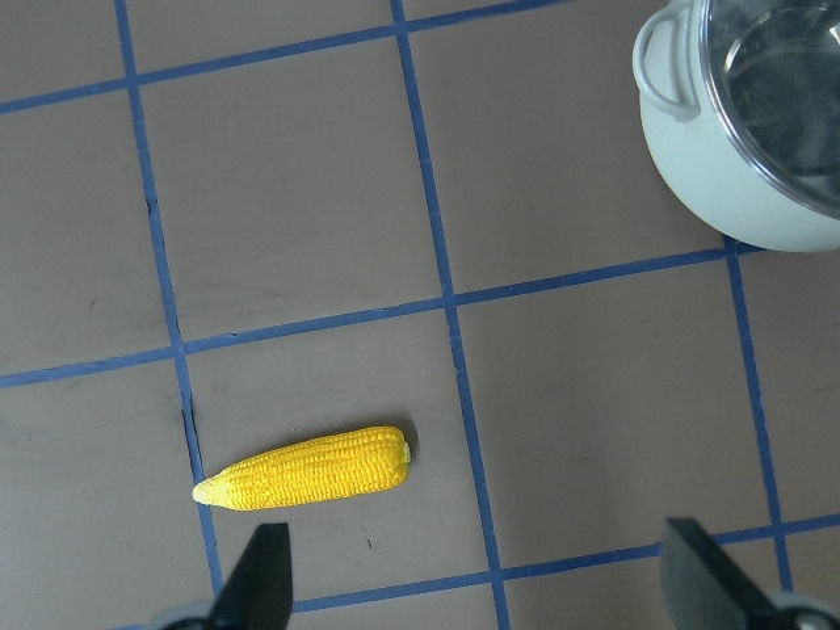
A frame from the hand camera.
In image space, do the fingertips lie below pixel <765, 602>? no
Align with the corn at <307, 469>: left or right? left
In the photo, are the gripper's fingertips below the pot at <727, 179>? yes
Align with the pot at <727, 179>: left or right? right
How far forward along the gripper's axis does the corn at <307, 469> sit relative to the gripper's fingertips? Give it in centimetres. 31.2 centimetres
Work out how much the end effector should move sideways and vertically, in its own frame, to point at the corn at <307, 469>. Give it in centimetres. left 10.4 centimetres and down 9.6 centimetres
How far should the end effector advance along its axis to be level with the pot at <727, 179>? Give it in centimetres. 25.5 centimetres
